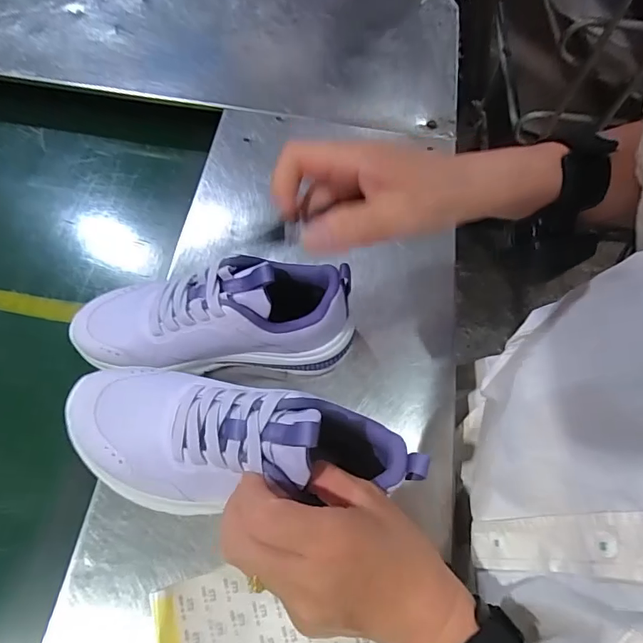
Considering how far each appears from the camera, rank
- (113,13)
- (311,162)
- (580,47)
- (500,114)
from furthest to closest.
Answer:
1. (500,114)
2. (580,47)
3. (113,13)
4. (311,162)

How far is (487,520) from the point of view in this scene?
0.29m

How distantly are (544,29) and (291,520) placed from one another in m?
1.37

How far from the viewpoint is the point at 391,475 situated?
265 millimetres

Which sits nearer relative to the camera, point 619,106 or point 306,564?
point 306,564

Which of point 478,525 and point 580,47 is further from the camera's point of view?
point 580,47

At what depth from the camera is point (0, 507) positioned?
0.36 metres

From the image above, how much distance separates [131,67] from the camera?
54.3cm

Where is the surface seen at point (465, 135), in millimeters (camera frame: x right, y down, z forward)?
(380, -491, 1195)

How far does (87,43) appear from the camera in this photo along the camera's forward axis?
550 mm

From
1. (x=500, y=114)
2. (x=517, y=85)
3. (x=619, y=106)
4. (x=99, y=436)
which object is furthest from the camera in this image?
(x=500, y=114)

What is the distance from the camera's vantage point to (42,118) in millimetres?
540

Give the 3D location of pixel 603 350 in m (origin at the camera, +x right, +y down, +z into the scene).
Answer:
(0.147, 0.015, 0.236)

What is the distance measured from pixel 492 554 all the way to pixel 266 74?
547mm

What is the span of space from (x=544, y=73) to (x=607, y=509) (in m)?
1.13

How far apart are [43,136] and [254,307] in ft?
1.34

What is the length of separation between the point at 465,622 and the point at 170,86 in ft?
1.89

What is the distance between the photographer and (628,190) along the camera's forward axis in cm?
30.6

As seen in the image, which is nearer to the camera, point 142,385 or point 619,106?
point 142,385

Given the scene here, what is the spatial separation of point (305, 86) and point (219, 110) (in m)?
0.11

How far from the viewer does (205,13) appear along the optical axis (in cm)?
58.4

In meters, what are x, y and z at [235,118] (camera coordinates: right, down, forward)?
(-0.098, -0.230, 0.515)

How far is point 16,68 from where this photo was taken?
52.7cm
